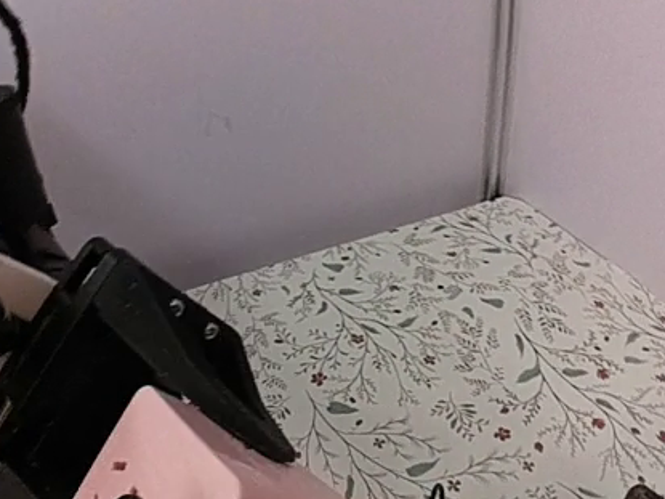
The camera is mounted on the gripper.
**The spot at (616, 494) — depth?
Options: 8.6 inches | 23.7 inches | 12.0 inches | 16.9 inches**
16.9 inches

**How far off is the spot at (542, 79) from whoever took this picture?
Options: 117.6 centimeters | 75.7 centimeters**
75.7 centimeters

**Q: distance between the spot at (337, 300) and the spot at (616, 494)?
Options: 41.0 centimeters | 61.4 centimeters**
41.0 centimeters

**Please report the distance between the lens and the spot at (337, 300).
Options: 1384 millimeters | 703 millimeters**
703 millimeters

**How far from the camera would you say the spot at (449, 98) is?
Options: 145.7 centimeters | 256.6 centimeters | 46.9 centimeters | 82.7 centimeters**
82.7 centimeters

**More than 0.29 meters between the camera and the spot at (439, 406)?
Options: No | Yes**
Yes

